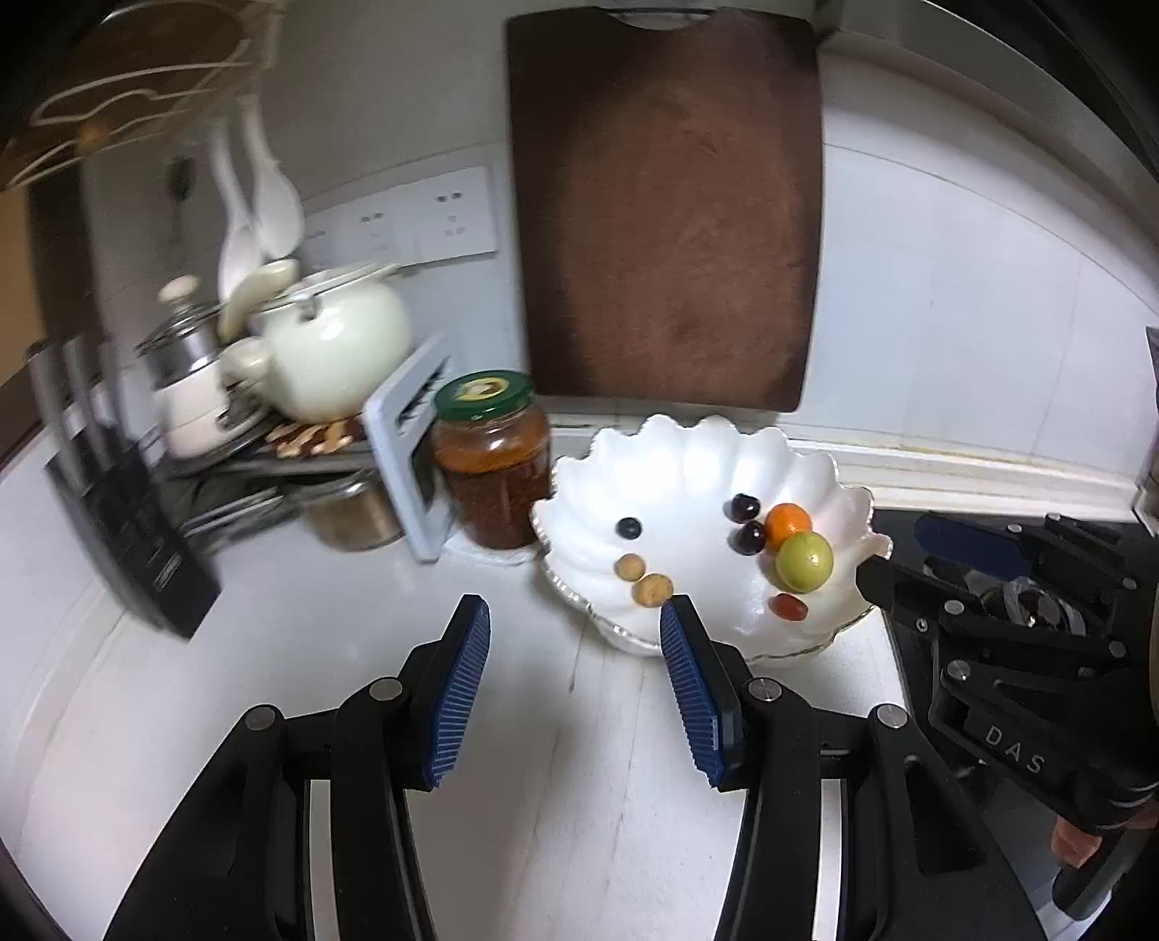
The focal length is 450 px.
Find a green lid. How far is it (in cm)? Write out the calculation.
Position in the image: (492, 393)
Edges: (434, 403), (532, 388)
Apparent size = √((532 - 434)² + (403 - 388)²) = 99 px
Actual size ≈ 7.8 cm
Depth = focal length · actual size / apparent size = 450 · 7.8 / 99 = 35.5 cm
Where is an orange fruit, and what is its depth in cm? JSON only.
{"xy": [787, 517], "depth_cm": 34.4}
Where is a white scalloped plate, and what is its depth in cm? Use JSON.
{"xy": [674, 478], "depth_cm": 43.3}
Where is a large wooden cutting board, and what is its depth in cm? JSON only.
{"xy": [666, 155], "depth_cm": 27.8}
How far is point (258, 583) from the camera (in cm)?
38.2
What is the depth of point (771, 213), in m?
0.288
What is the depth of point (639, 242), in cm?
33.0
